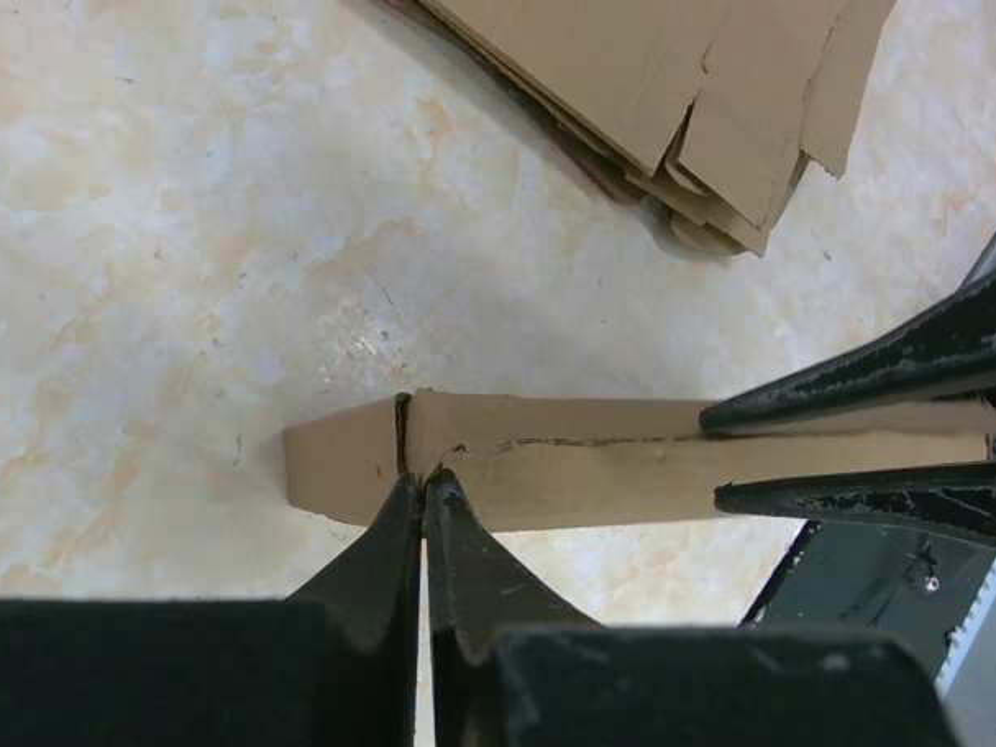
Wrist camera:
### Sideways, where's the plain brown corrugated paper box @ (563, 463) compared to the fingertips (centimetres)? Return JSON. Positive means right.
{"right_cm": 3.0}

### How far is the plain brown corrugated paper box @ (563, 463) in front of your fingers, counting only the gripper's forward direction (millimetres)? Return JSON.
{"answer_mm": 9}

